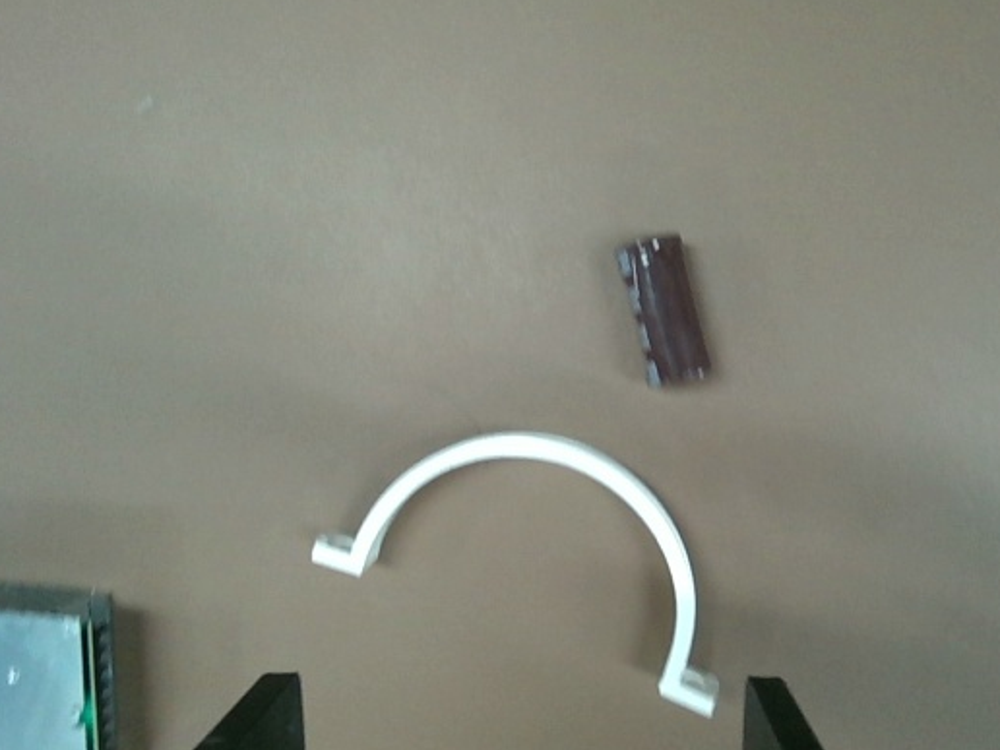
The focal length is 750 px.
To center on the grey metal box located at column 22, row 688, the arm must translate left.
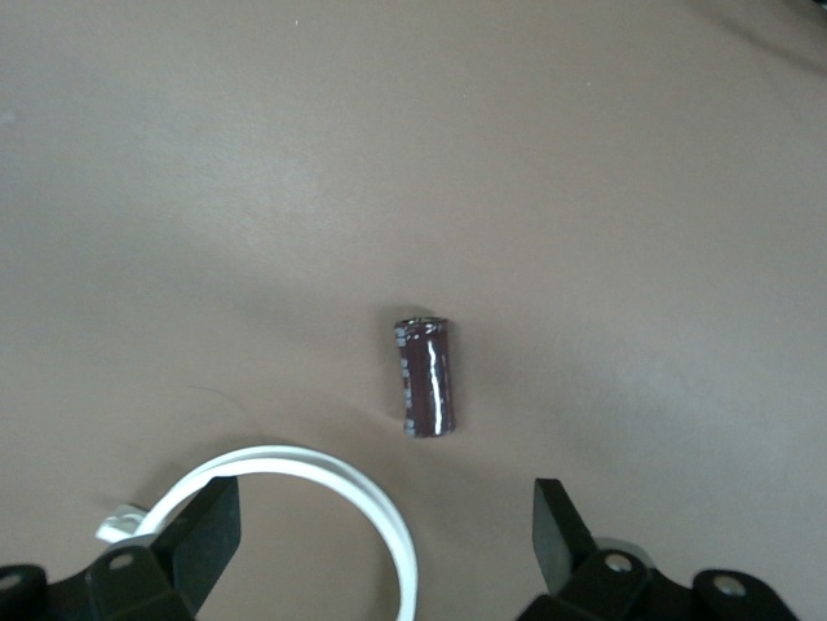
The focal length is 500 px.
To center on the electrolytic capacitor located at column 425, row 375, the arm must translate right.
